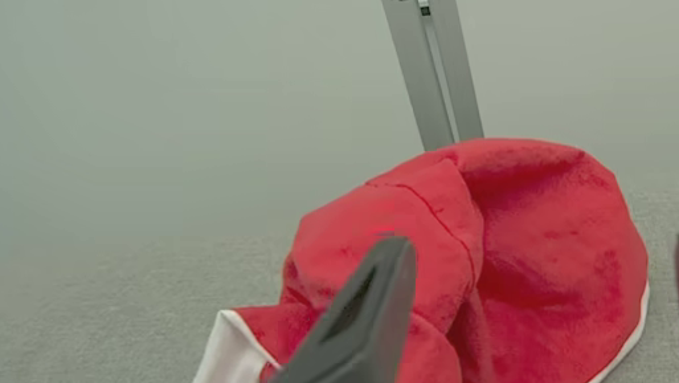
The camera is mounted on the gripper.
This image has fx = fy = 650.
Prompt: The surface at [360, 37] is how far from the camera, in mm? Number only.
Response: 771

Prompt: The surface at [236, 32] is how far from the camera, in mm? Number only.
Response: 818

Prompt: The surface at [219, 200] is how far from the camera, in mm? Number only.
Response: 943

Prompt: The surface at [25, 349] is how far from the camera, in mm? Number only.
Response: 471

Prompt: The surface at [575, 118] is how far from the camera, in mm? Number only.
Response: 729

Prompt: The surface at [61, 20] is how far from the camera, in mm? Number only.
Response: 887

